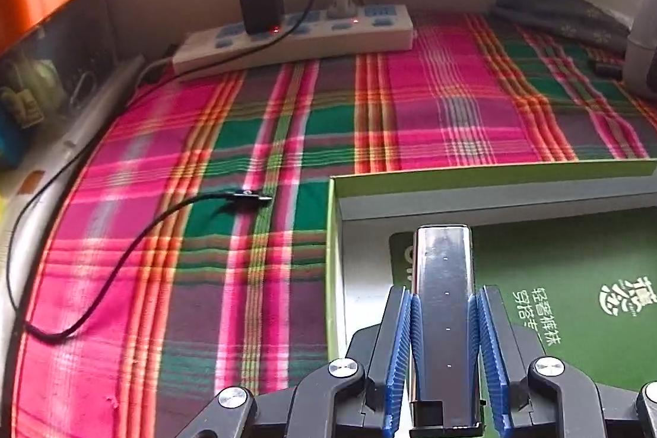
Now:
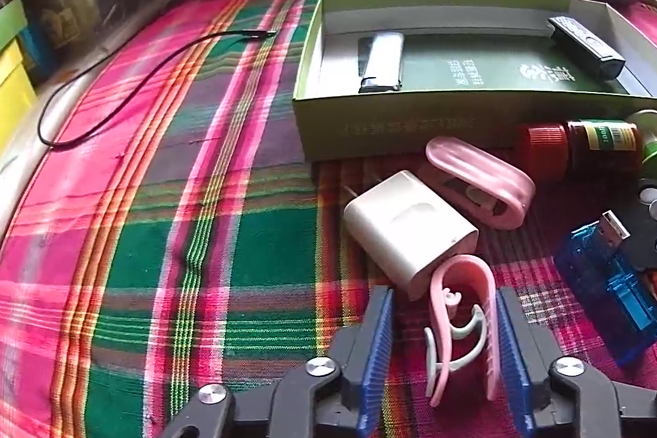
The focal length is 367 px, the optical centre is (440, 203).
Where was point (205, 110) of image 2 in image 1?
[200, 357]
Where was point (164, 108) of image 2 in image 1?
[145, 328]
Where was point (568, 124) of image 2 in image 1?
out of view
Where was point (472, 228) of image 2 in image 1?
out of view
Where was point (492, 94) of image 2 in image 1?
out of view
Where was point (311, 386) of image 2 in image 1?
on the gripper
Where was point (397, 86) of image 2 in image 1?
hidden
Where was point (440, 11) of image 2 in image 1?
[498, 192]
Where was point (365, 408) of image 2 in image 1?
on the gripper
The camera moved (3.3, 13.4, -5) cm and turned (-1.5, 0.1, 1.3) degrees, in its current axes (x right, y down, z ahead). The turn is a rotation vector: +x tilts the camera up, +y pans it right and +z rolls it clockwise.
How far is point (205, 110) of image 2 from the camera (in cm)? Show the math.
In image 1: (200, 357)
Lens distortion: too large to triangulate
Depth by eye ≈ 19.4 cm
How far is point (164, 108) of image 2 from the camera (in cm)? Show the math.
In image 1: (145, 328)
Lens distortion: too large to triangulate
Depth by eye ≈ 19.5 cm
